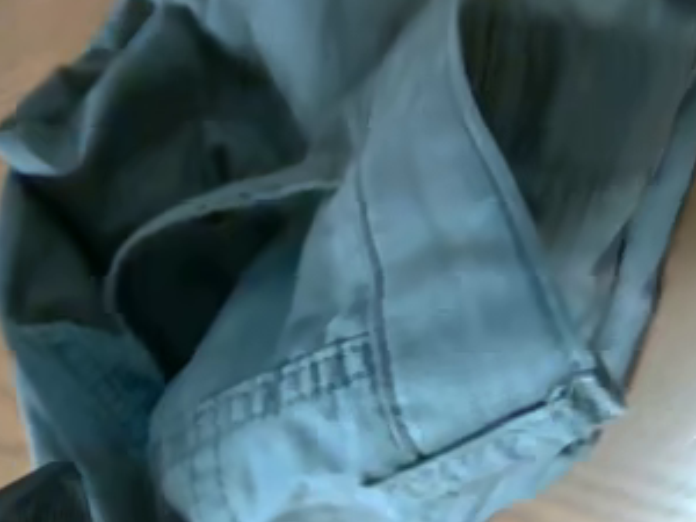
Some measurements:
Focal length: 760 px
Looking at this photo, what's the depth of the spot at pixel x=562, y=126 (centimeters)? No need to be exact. 21cm or so.
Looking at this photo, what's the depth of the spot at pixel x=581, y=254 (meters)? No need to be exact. It's about 0.22m away.
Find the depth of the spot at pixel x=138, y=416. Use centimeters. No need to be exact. 24cm, roughly.
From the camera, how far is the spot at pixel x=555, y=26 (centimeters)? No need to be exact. Its depth is about 21cm.
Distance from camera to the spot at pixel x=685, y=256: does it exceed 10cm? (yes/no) Yes
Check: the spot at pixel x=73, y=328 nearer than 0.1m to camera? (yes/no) No
